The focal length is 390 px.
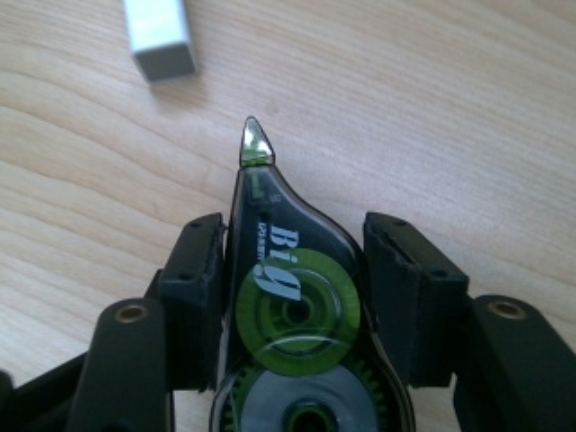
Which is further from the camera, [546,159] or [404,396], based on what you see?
[546,159]

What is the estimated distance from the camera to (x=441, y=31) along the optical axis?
5.76 inches

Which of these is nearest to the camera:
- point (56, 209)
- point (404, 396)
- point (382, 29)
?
point (404, 396)

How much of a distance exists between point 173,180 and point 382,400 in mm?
90

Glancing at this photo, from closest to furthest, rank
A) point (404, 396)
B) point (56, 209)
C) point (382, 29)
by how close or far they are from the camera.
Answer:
point (404, 396) → point (56, 209) → point (382, 29)

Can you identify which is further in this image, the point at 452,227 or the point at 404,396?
the point at 452,227

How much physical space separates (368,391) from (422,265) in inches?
1.12

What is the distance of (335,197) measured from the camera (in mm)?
130

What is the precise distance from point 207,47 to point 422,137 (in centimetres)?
8.3

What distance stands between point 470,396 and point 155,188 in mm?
105

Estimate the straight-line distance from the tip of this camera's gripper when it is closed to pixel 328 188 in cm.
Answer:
2.8

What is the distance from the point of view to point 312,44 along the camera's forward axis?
143 mm

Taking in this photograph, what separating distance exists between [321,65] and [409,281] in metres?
0.094

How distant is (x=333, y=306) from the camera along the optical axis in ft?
0.271

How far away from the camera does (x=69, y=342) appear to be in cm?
11.6

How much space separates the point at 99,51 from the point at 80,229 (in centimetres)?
6.8

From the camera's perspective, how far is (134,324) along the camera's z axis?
0.062 m

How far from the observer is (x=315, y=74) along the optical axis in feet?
0.461

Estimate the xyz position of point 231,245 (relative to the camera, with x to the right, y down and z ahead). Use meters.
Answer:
(-0.013, 0.007, 0.088)

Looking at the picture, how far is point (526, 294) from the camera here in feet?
0.411

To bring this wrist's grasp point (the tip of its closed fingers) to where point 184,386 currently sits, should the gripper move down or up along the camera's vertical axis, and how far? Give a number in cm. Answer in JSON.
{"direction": "down", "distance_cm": 2.3}

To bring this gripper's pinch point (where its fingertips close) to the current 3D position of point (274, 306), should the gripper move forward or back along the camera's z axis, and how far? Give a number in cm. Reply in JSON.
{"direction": "back", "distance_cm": 3.1}

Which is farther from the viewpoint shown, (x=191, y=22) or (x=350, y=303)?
(x=191, y=22)

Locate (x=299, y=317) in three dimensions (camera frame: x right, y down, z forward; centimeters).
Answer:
(0.2, 2.1, 8.2)

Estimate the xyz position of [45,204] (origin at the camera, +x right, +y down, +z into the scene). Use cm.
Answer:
(-8.2, -0.4, 12.6)

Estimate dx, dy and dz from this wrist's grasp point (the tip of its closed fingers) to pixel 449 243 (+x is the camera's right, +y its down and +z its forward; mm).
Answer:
(50, 0, 15)

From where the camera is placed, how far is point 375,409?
3.15 inches
